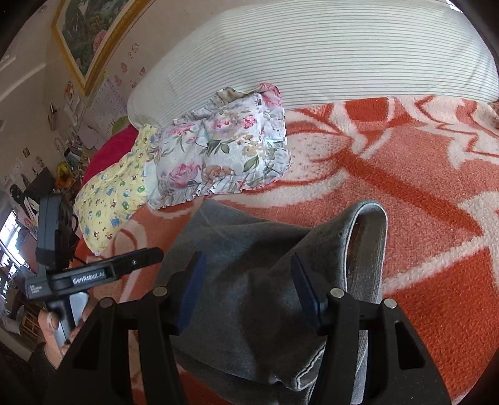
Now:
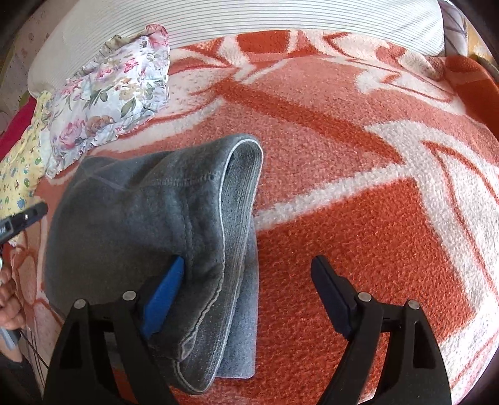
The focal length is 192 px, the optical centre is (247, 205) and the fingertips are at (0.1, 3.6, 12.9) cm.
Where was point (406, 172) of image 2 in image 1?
[484, 242]
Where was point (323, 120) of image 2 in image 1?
[429, 201]
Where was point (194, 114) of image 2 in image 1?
[320, 183]
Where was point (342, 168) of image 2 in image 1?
[443, 244]
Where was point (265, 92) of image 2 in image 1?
[383, 170]
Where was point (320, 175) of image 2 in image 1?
[428, 251]
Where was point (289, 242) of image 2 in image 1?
[405, 303]
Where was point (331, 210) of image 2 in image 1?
[434, 278]
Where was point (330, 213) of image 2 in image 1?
[433, 281]
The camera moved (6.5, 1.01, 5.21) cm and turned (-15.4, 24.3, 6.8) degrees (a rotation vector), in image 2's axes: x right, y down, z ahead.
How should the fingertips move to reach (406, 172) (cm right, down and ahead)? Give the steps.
In image 1: (484, 242)
Lens distortion: too large to triangulate
Estimated depth ≈ 14.5 cm
Right of the camera ≈ 16.4 cm
Down from the camera ≈ -3.4 cm
From the fingertips = (right, down, depth) − fingertips = (16.4, -3.4, 14.5) − (0.1, 3.6, 12.9) = (16.3, -7.0, 1.6) cm
Between the fingers? no
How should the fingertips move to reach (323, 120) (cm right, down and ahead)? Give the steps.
In image 1: (429, 201)
Lens distortion: too large to triangulate
Estimated depth ≈ 19.5 cm
Right of the camera ≈ 8.8 cm
Down from the camera ≈ -9.8 cm
From the fingertips = (right, down, depth) − fingertips = (8.8, -9.8, 19.5) − (0.1, 3.6, 12.9) = (8.7, -13.4, 6.6) cm
Between the fingers? no
